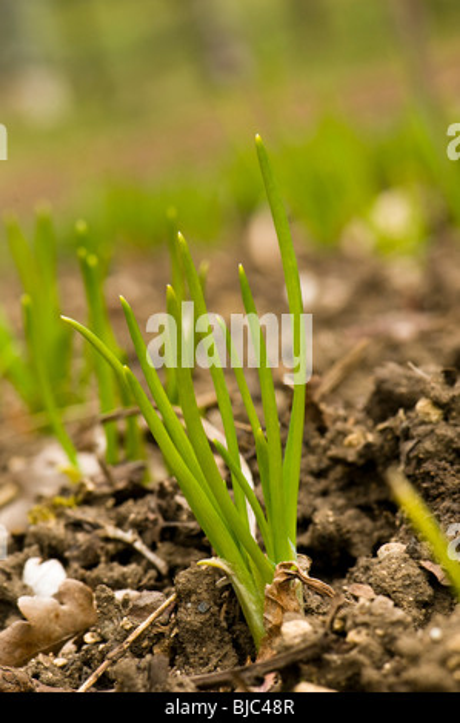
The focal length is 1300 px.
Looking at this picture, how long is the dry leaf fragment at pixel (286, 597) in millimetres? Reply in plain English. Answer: The estimate for the length of the dry leaf fragment at pixel (286, 597) is 29 mm.
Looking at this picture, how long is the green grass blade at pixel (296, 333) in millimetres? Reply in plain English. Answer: The estimate for the length of the green grass blade at pixel (296, 333) is 105 mm.
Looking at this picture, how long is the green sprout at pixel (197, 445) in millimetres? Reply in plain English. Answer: The estimate for the length of the green sprout at pixel (197, 445) is 131 mm.
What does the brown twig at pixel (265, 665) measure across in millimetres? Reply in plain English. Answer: The width of the brown twig at pixel (265, 665) is 3 mm.
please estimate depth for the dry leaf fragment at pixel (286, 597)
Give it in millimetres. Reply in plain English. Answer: The image puts the dry leaf fragment at pixel (286, 597) at a depth of 333 mm.
